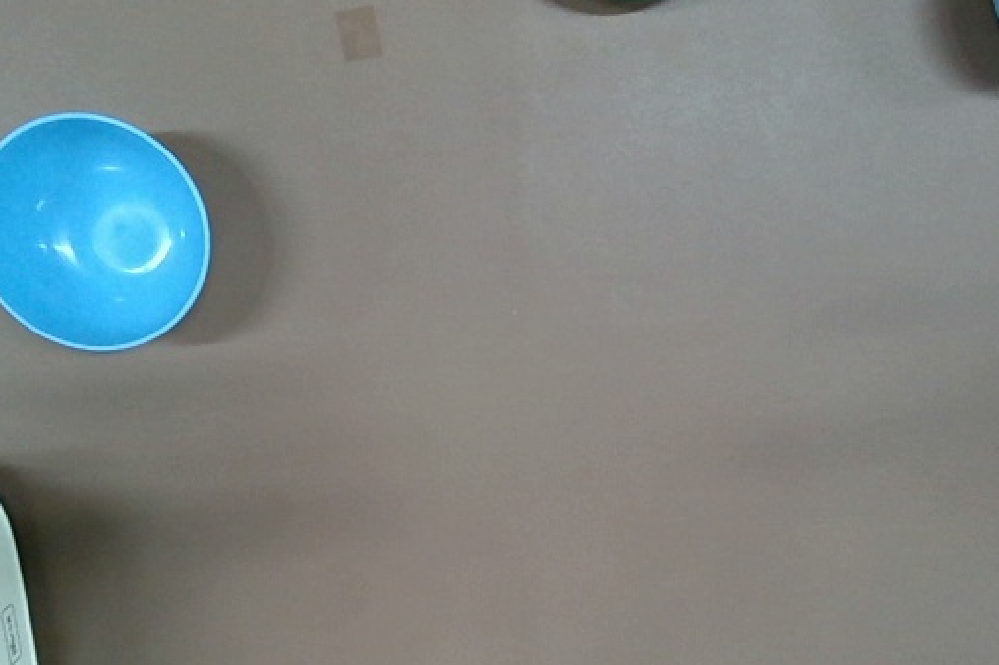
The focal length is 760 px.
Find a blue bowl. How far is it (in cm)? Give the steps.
Pixel: (89, 227)
Edge pixels: (89, 115), (89, 349)
Size in pixels = 349 − 115 = 234 px
Physical size ≈ 13.4 cm
Depth = focal length × physical size ÷ size in pixels = 760 × 13.4 ÷ 234 = 43.5 cm
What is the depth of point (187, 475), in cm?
53.1
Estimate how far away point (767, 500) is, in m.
0.569
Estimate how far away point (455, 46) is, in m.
0.479
